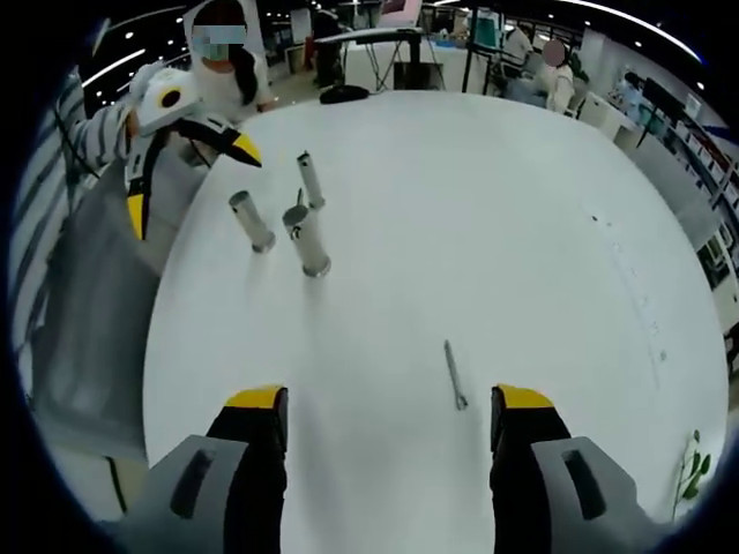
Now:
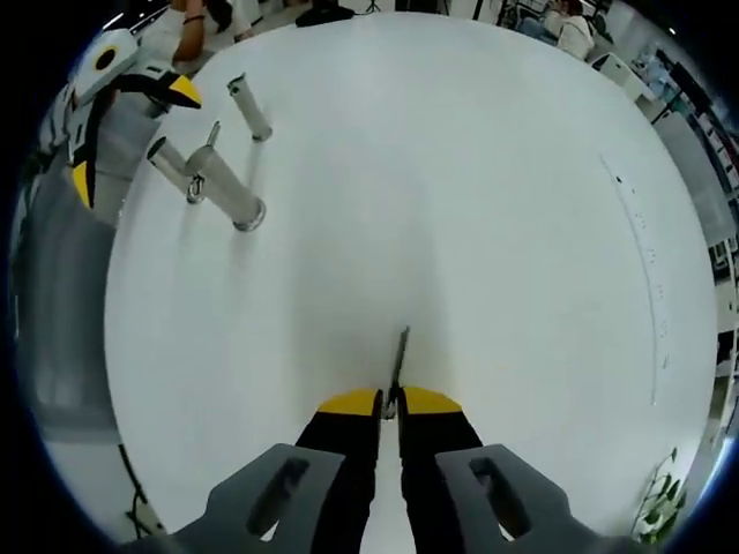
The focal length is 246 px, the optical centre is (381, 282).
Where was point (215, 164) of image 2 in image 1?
[310, 221]
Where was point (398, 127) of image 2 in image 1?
[422, 202]
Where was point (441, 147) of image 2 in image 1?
[454, 215]
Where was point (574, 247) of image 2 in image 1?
[559, 276]
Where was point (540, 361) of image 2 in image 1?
[544, 360]
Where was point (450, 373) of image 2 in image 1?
[478, 372]
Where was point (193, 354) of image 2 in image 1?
[262, 373]
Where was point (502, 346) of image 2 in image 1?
[513, 351]
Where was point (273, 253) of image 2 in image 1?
[339, 293]
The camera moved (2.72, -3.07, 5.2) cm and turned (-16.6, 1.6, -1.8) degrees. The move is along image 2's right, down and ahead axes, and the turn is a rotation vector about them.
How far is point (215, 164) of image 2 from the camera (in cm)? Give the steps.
In image 1: (310, 221)
Lens distortion: too large to triangulate
Depth by eye ≈ 8.5 cm
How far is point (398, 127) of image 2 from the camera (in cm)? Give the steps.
In image 1: (422, 202)
Lens distortion: too large to triangulate
Depth by eye ≈ 16.3 cm
